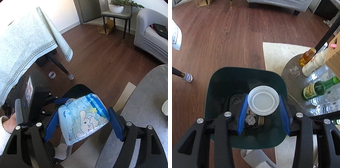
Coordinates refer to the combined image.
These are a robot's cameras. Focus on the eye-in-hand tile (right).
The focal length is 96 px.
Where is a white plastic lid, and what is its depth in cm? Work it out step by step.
Pixel: (263, 100)
Endpoints: (251, 89), (274, 110)
Size in pixels = sqrt((274 - 251)**2 + (110 - 89)**2) = 31 px
Physical size ~ 4.1 cm
Depth = focal length * physical size / size in pixels = 96 * 4.1 / 31 = 12.7 cm
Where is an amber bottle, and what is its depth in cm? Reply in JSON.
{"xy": [307, 57], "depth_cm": 43.7}
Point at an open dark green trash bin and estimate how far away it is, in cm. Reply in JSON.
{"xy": [217, 92], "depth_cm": 29.1}
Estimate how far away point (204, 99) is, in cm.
45.5
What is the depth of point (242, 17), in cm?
79.9
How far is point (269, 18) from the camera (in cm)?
85.6
